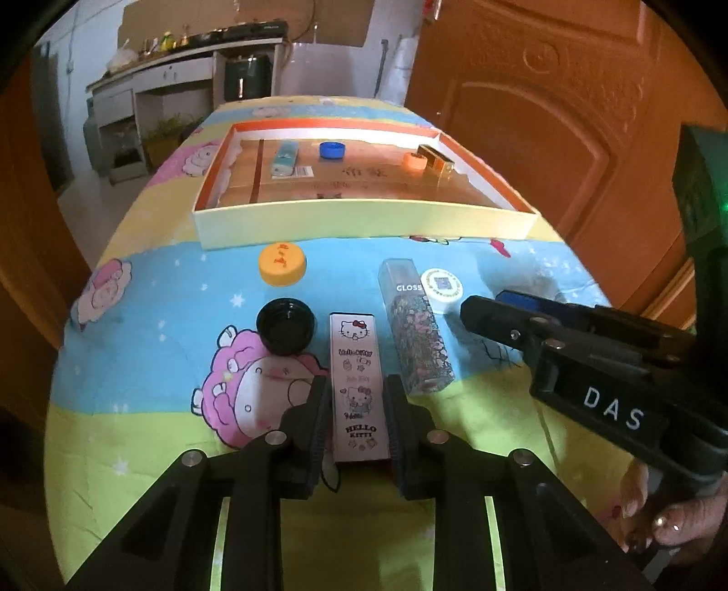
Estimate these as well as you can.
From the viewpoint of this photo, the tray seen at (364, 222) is 194mm away.
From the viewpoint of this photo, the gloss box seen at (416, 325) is 141mm away.
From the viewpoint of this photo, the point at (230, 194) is 210mm away.
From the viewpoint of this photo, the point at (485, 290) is 192mm away.
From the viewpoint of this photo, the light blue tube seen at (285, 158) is 251mm away.
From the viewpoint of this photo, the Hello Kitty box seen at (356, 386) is 120mm away.
